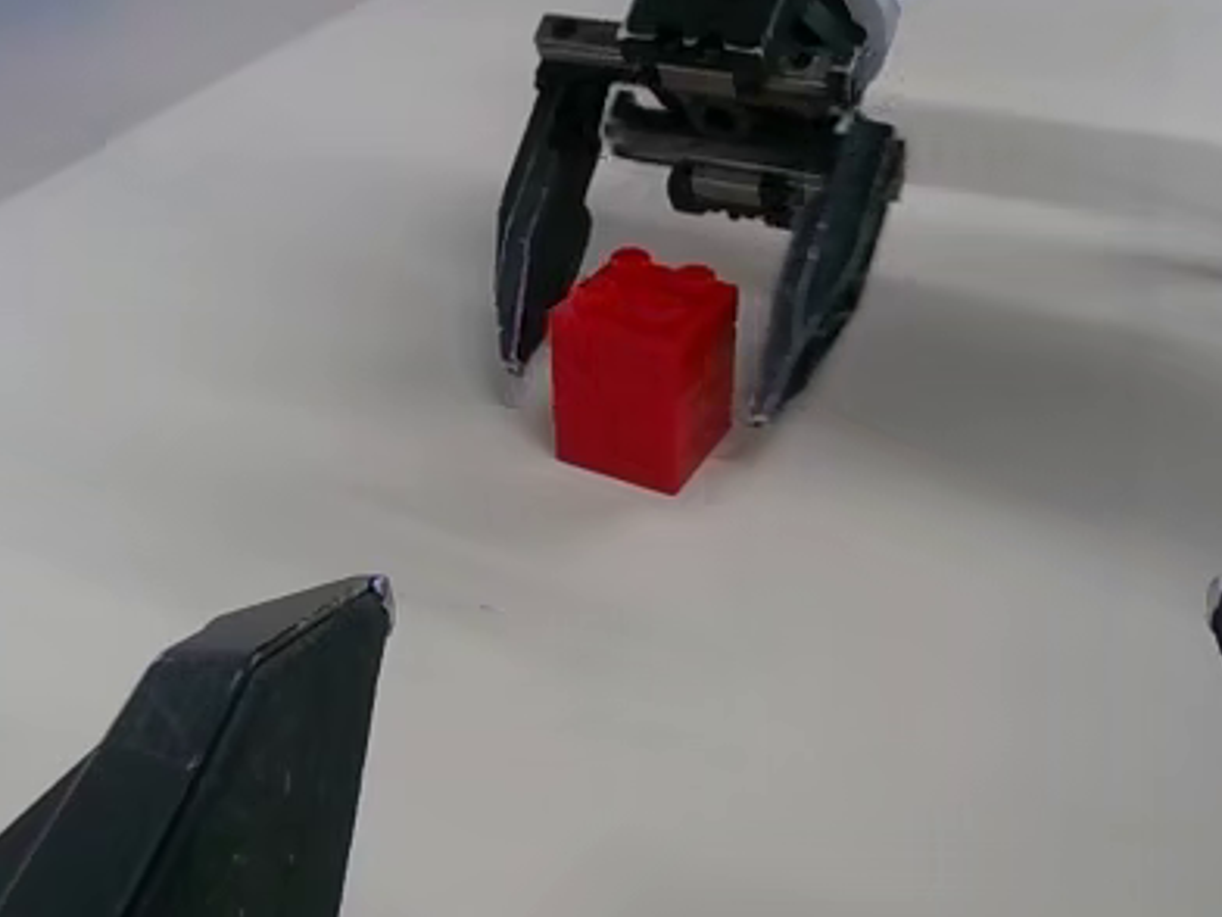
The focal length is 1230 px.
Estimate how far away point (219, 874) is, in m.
0.068
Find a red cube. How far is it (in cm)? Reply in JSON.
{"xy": [646, 329], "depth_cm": 25.0}
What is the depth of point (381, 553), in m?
0.255
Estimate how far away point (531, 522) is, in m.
0.263
